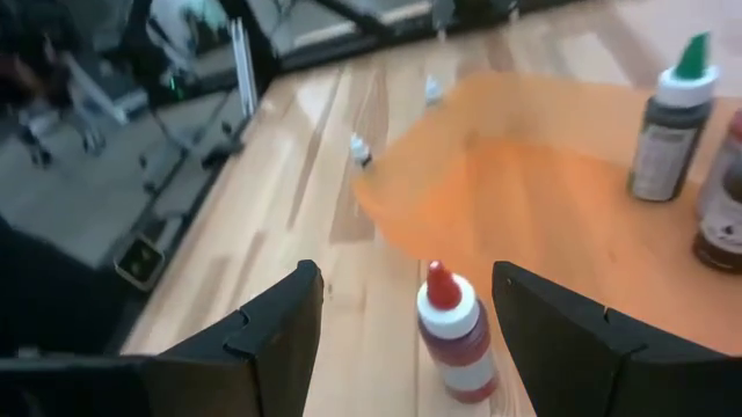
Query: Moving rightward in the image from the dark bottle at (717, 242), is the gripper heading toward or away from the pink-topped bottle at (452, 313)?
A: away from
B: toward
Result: A: away from
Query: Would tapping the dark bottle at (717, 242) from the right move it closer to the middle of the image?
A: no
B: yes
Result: B: yes
